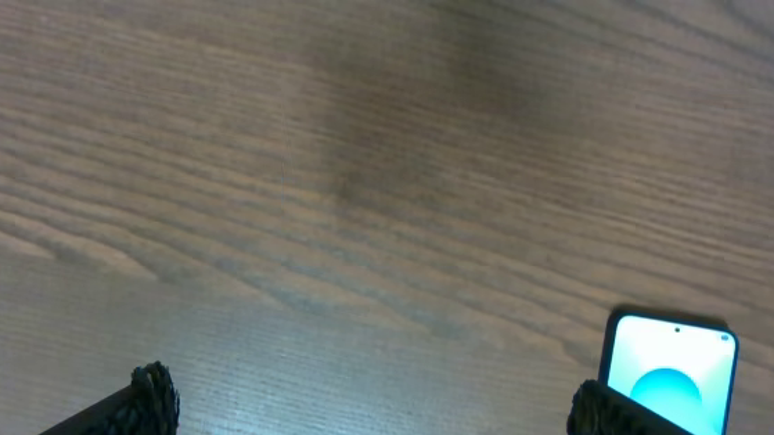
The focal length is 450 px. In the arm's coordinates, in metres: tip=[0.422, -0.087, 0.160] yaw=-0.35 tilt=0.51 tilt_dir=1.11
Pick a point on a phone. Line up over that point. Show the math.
Phone: pixel (669, 358)
Going straight down, the gripper lands at: (352, 323)
Error right in the picture ~ 0.186 m
Error up in the picture ~ -0.017 m
Picture right, in the arm's axes = (cos(yaw), sin(yaw)) = (cos(-0.35), sin(-0.35)) = (0.939, -0.343)
Picture up, in the arm's axes = (-sin(yaw), cos(yaw)) = (0.343, 0.939)
Move = error right * picture right + error up * picture up = 0.186 * (0.939, -0.343) + (-0.017) * (0.343, 0.939) = (0.169, -0.080) m
Target = tip + move = (0.422, -0.087) + (0.169, -0.080) = (0.591, -0.167) m
Distance to move = sqrt(0.169**2 + (-0.080)**2) = 0.187 m
Lined up already (within 0.02 m)? 0.187 >= 0.02, so no
